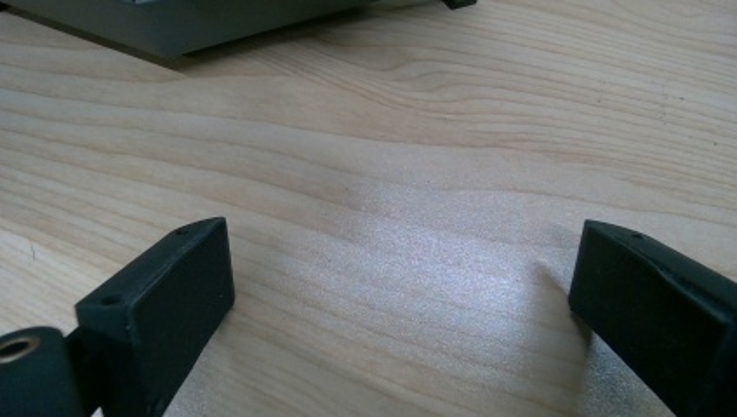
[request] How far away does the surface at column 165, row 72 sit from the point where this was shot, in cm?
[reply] around 9.5 cm
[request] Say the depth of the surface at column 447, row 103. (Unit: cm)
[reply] around 9.1 cm
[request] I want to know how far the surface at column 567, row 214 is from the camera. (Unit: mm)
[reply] around 77 mm
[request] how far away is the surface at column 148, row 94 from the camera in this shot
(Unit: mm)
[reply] around 92 mm
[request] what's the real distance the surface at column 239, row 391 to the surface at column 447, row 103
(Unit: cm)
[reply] around 7.5 cm
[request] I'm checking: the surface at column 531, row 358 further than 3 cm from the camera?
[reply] yes
